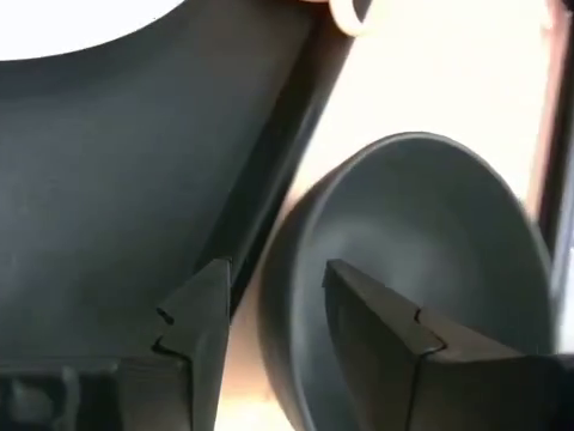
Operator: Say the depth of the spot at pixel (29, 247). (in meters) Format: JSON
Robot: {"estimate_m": 0.149}
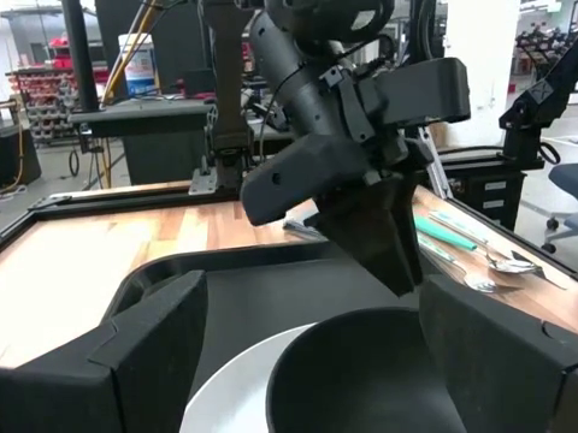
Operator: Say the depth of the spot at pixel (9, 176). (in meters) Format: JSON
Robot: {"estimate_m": 3.401}
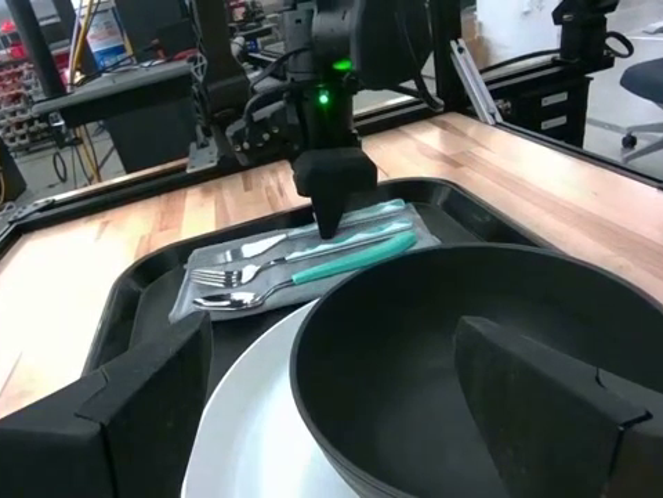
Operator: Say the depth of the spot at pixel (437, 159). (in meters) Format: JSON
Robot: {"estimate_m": 0.585}
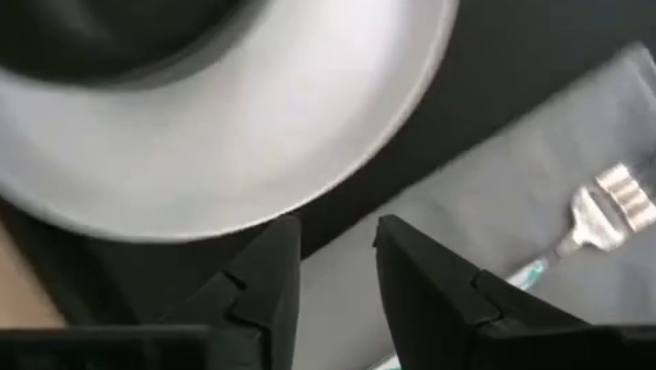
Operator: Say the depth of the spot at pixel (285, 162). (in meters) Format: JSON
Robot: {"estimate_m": 0.212}
